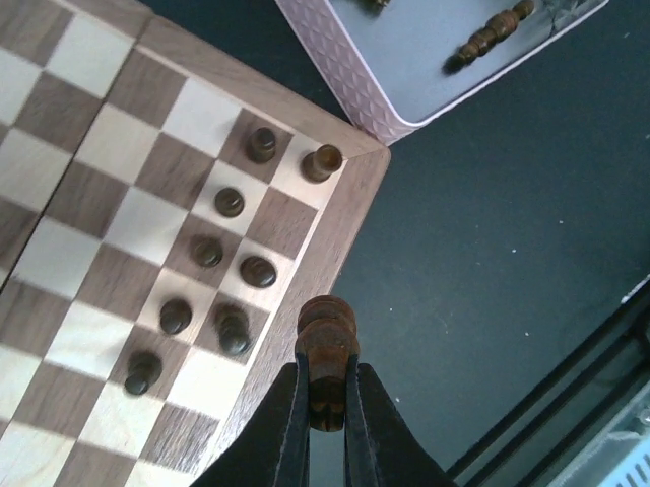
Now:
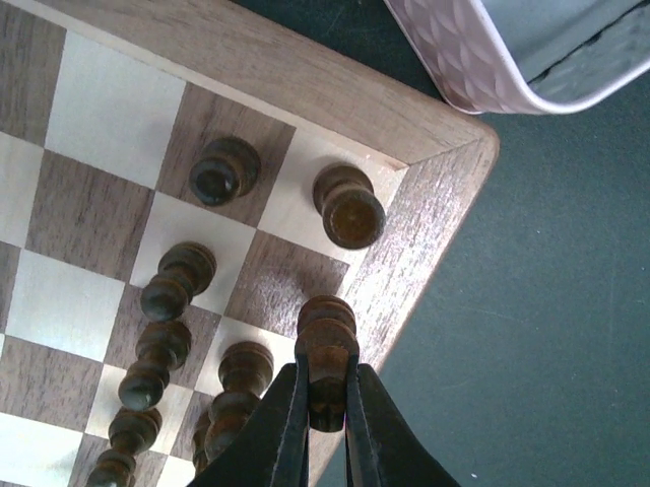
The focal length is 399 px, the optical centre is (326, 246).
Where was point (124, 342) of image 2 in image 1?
[180, 251]
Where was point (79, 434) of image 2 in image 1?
[131, 324]
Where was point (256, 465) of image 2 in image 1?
on the gripper
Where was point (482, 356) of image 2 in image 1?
[395, 298]
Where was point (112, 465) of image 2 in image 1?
[175, 312]
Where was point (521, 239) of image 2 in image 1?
[409, 220]
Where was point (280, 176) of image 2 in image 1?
[284, 157]
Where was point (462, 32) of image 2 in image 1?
[370, 95]
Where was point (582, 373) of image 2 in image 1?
[457, 314]
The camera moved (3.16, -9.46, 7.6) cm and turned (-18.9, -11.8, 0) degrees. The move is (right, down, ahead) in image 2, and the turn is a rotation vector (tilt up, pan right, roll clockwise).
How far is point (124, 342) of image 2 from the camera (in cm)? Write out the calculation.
In image 1: (180, 251)
Lens distortion: small
Without the rotation = (180, 251) rotated by (18.9, 11.8, 0) degrees = (264, 118)
Disparity in y = 118 − 342 = -224 px
Pixels from centre = 118 − 246 = -128 px
Depth = (focal length × move down − pixels from centre × move ahead) ÷ disparity = (399 × (-9.46) − (-128) × 7.6) ÷ (-224) = (-3774.54 − (-972.8)) ÷ (-224) = -2801.74 ÷ (-224) = 12.5 cm
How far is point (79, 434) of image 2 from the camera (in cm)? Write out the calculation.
In image 1: (131, 324)
Lens distortion: small
Without the rotation = (131, 324) rotated by (18.9, 11.8, 0) degrees = (226, 190)
Disparity in y = 190 − 434 = -244 px
Pixels from centre = 190 − 246 = -56 px
Depth = (focal length × move down − pixels from centre × move ahead) ÷ disparity = (399 × (-9.46) − (-56) × 7.6) ÷ (-244) = (-3774.54 − (-425.6)) ÷ (-244) = -3348.94 ÷ (-244) = 13.7 cm
